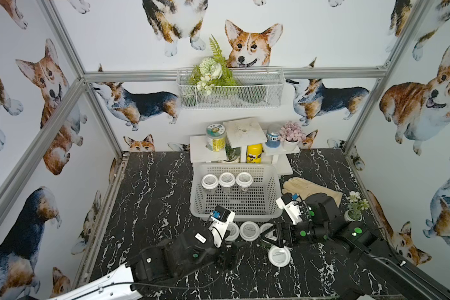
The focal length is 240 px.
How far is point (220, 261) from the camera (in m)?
0.580
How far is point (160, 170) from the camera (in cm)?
117.0
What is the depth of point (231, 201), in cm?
104.2
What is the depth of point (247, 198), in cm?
104.7
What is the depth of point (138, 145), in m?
1.242
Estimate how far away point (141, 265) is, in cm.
47.5
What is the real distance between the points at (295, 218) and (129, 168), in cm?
84.1
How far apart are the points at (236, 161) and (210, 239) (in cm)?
62.7
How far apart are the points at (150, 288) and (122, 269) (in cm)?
6.6
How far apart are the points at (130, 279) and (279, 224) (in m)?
0.383
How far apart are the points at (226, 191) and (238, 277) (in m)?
0.353
